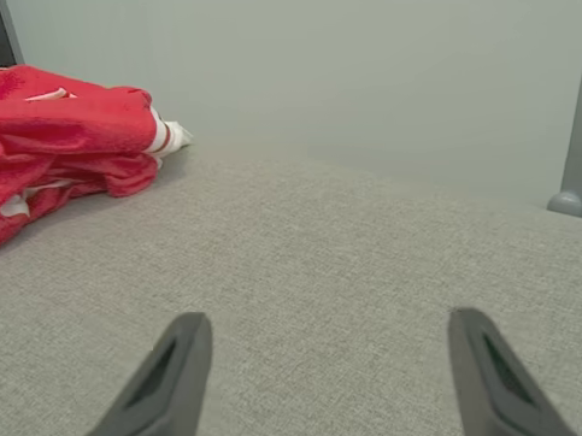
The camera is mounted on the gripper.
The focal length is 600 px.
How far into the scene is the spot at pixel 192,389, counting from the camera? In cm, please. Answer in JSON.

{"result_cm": 9.1}

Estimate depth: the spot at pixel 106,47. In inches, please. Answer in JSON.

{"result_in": 40.4}

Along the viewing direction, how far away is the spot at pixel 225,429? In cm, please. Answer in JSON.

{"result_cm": 23.2}

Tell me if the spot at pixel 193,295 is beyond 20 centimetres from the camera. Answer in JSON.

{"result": true}

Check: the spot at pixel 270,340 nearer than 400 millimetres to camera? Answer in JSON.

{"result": true}

